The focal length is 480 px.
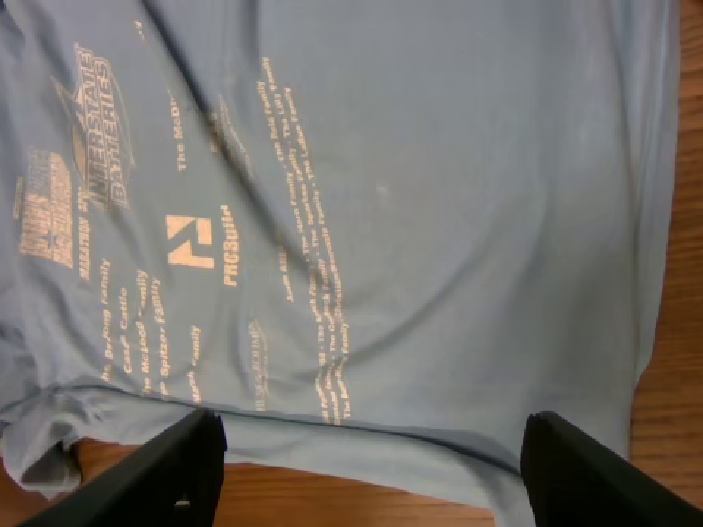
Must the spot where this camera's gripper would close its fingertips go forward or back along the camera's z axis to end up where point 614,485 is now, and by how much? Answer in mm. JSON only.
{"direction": "back", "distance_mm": 33}

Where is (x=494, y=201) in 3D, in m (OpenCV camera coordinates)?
(0.081, -0.035, 0.267)

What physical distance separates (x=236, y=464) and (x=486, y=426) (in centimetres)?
20.6

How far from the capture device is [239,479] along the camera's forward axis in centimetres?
38.3

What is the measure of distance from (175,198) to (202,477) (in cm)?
30.3

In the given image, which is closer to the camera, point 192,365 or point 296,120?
point 296,120

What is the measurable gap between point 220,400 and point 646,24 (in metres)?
0.365

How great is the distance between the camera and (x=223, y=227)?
345 mm

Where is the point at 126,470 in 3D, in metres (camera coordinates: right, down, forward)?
(-0.032, 0.029, 0.068)

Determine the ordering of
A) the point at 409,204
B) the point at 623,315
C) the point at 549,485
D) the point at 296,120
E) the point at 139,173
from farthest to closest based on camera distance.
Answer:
the point at 139,173 → the point at 296,120 → the point at 409,204 → the point at 623,315 → the point at 549,485

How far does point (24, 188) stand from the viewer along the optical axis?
1.379 ft

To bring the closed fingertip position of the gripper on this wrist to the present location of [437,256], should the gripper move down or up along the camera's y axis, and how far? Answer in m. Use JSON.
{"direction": "up", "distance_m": 0.038}

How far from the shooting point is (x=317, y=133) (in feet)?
0.995

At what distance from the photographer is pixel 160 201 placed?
363mm

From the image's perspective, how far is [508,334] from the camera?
0.907 feet

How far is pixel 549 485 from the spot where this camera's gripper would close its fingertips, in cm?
3.4

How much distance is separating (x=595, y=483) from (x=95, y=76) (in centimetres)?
41.7

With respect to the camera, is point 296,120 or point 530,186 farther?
point 296,120

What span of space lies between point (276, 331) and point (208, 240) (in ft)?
0.273

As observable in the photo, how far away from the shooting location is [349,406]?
1.079 ft

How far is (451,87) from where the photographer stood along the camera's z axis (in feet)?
0.872

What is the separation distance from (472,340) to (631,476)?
0.741 feet

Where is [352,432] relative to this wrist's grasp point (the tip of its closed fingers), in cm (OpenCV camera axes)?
(-0.3, 8.3, 23.5)

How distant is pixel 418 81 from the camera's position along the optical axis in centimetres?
27.2

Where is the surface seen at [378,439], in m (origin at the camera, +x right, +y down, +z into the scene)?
(0.019, 0.120, 0.323)

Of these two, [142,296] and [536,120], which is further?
[142,296]

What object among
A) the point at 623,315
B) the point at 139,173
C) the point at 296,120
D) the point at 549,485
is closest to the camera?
the point at 549,485
